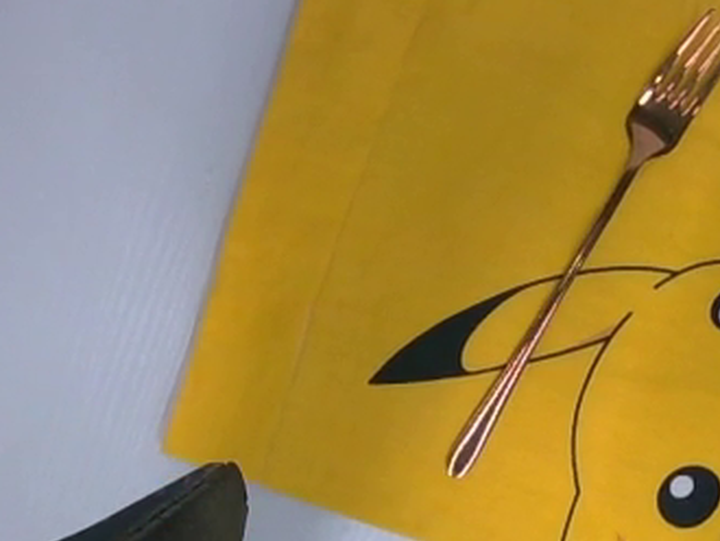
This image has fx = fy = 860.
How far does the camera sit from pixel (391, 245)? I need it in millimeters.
Depth: 350 mm.
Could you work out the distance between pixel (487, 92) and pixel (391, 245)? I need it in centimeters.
I'd say 7 cm.
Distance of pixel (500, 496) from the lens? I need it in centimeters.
Depth: 36 cm.
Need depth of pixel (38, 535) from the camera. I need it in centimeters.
37 cm.
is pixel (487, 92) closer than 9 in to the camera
No
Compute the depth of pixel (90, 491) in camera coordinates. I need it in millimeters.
Somewhere near 365 mm.
